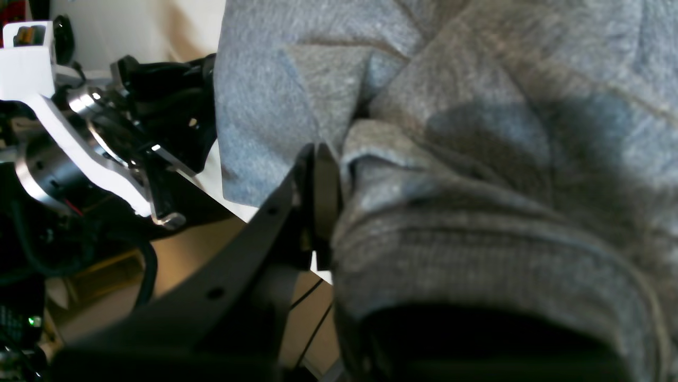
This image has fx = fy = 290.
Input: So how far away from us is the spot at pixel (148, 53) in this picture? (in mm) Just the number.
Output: 326
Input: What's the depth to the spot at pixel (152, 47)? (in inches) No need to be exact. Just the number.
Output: 12
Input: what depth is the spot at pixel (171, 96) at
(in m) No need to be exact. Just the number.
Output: 0.19
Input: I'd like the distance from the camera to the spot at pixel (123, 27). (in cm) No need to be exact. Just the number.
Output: 34
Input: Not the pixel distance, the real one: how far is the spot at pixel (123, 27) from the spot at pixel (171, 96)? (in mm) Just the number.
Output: 248
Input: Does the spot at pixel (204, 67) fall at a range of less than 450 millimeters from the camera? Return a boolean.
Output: true
